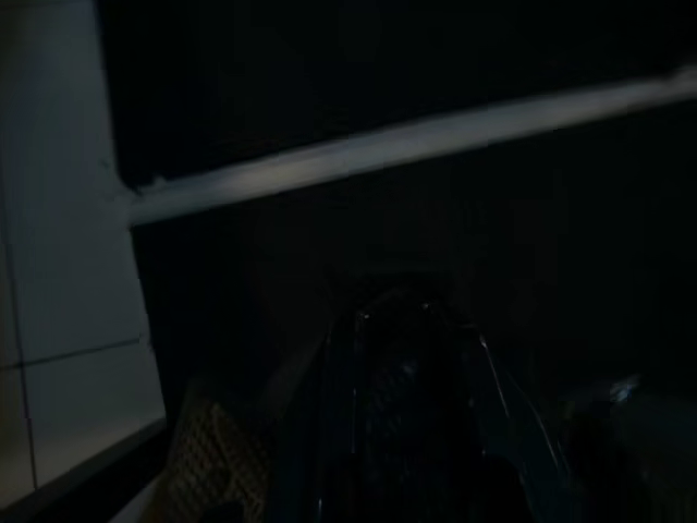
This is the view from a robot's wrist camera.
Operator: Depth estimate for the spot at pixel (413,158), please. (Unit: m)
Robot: 0.790 m
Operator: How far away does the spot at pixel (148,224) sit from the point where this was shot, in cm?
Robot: 71.2 cm
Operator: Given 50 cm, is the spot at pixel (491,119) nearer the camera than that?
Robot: No
